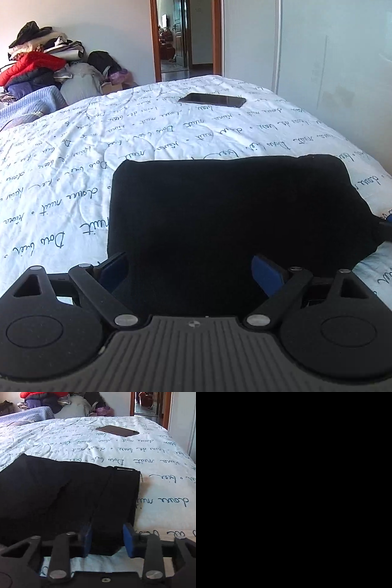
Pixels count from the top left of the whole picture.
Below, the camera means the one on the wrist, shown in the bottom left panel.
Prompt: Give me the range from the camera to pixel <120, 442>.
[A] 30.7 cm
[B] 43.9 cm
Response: B

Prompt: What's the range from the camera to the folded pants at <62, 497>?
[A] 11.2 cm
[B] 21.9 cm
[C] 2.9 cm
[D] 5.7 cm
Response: B

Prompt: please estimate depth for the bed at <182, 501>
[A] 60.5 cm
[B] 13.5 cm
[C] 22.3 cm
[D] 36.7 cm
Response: C

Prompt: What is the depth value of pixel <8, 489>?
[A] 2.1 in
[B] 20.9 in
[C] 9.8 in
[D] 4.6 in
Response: C

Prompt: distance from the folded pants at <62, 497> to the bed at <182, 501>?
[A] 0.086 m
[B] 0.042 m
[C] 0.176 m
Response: C

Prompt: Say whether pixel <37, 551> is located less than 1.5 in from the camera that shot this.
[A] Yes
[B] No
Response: B

